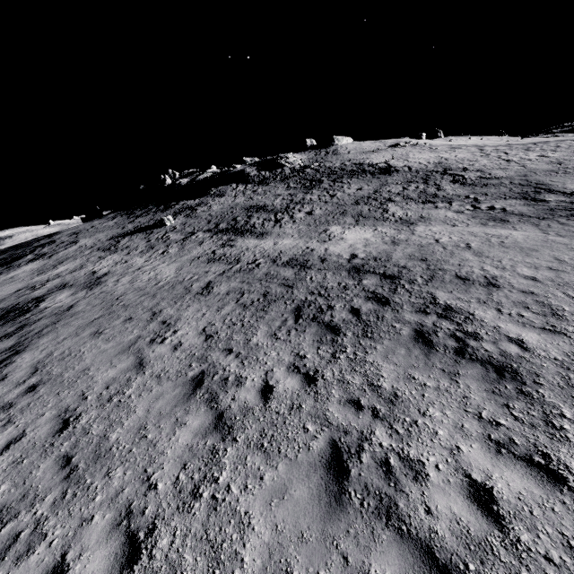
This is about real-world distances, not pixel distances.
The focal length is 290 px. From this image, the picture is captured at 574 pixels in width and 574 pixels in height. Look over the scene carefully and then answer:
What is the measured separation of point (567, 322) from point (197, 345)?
9927 millimetres

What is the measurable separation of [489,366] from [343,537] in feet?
15.0

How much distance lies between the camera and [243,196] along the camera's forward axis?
4147cm

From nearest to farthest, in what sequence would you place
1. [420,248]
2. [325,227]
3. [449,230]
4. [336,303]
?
[336,303] → [420,248] → [449,230] → [325,227]

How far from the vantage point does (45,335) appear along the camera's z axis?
1205 centimetres

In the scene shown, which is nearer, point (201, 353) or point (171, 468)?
point (171, 468)

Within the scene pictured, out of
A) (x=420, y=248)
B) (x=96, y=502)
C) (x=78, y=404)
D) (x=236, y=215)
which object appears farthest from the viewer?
(x=236, y=215)

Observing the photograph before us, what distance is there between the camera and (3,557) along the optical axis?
415cm

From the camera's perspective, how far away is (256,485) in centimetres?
450

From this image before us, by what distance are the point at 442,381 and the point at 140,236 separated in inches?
1345

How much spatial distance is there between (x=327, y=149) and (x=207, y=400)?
6331 centimetres

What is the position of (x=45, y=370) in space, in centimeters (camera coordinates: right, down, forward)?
(-779, 270, 925)

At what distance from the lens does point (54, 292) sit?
1898 cm

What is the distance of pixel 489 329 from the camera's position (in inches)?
282

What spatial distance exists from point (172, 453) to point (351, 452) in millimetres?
3273

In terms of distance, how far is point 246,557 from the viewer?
3.63 meters

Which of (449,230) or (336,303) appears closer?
(336,303)

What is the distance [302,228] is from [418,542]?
2090 cm

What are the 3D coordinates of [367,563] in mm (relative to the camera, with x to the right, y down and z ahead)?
(939, 3237, 3357)

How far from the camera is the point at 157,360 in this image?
28.3ft

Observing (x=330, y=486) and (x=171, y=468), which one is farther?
(x=171, y=468)

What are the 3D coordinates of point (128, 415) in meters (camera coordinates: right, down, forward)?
(-3.63, 2.96, 6.59)

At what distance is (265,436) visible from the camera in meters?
5.37
